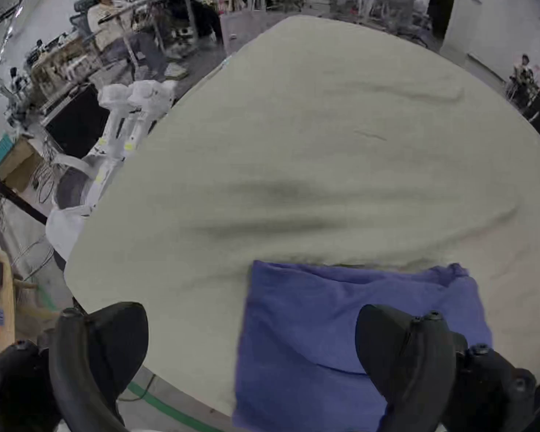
3D distance between pixel 432,271 and pixel 198,95 (centimetres) = 52.3
camera-nearest of pixel 198,95 and pixel 168,309 = pixel 168,309
which nearer pixel 295,250 or pixel 262,161 = pixel 295,250
pixel 432,271 observed depth (centimetres) = 21.6
sensor-to-pixel 156,55 distance (centimetres) = 123.1
depth reading for pixel 223,338 (centimetres) = 19.9
distance between pixel 156,55 and pixel 168,309 (centimetres) = 197.4
